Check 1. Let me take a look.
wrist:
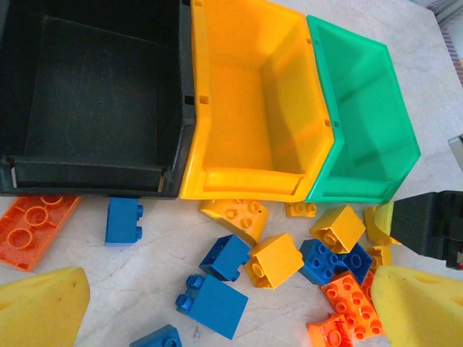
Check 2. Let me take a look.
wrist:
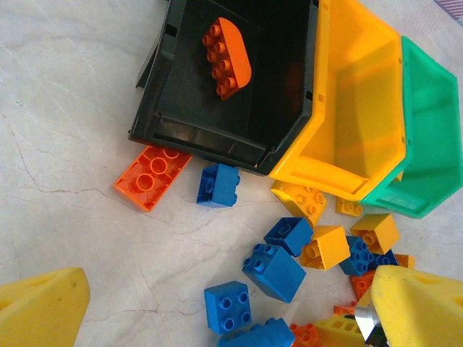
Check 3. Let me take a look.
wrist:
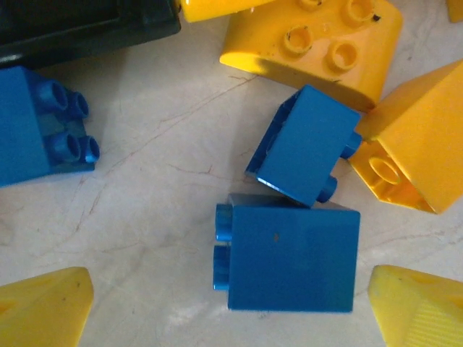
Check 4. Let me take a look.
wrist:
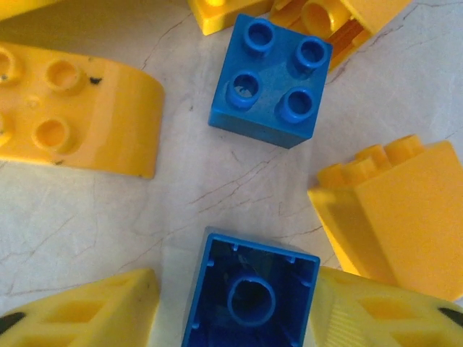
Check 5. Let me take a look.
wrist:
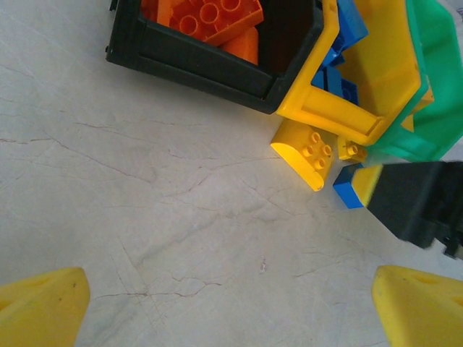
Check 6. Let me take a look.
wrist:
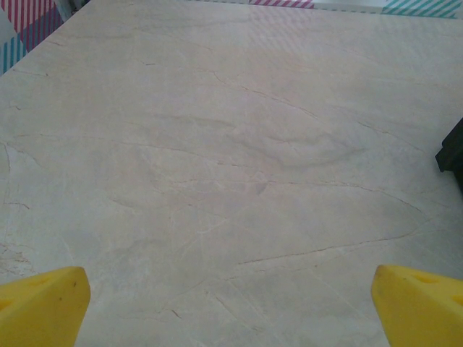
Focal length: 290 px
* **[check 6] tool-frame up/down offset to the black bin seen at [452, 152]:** 0.5 cm up
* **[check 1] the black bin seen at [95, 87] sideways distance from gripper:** 11.6 cm to the left
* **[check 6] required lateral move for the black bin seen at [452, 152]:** right
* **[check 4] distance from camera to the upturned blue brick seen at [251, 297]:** 8.6 cm
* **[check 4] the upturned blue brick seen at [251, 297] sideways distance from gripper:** 0.6 cm to the right
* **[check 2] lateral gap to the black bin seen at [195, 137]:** 2.4 cm to the left
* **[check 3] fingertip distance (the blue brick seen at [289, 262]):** 2.2 cm
